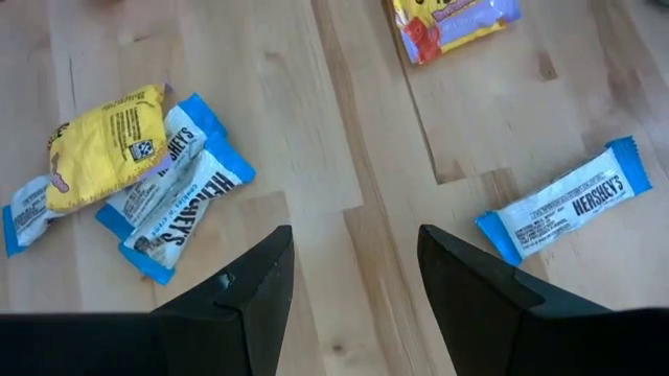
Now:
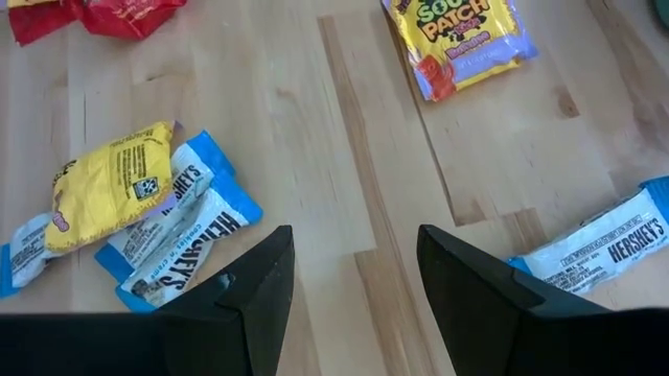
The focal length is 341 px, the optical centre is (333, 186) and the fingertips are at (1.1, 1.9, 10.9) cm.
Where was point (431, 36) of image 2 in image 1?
out of view
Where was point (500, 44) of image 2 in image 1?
[485, 6]
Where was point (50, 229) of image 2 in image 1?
[50, 190]
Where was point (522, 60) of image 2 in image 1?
[505, 22]
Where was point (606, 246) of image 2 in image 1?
[571, 201]
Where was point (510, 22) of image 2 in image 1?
out of view
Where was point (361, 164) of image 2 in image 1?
[349, 127]
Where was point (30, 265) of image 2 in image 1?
[34, 225]
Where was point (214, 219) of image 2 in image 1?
[209, 179]
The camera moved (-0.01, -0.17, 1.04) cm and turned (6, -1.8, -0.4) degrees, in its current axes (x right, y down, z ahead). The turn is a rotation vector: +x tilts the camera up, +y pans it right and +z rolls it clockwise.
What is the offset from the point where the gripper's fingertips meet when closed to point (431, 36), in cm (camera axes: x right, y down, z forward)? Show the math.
In image 1: out of view, so can't triangulate
Estimated depth ≈ 20.1 cm
Right of the camera = (x - centre x) × depth / focal length = (431 - 333) × 20.1 / 341 = 5.8 cm
Down from the camera = (y - centre y) × depth / focal length = (36 - 186) × 20.1 / 341 = -8.8 cm
Offset = (right, down, depth) - fingertips = (5.8, -8.8, 20.1) - (1.1, 1.9, 10.9) = (4.7, -10.7, 9.2) cm
Between the fingers? no
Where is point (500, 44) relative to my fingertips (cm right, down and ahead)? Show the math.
In image 1: (485, 6)
Lens distortion: small
Without the rotation = (485, 6) rotated by (-6, 1.8, 0.4) degrees = (491, 48)
Disparity in x = 491 - 500 = -9 px, too small to triangulate
Estimated depth ≈ 18.9 cm
Right of the camera = (x - centre x) × depth / focal length = (500 - 333) × 18.9 / 341 = 9.3 cm
Down from the camera = (y - centre y) × depth / focal length = (44 - 186) × 18.9 / 341 = -7.9 cm
Offset = (right, down, depth) - fingertips = (9.3, -7.9, 18.9) - (1.1, 1.9, 10.9) = (8.2, -9.8, 8.0) cm
Between the fingers? no
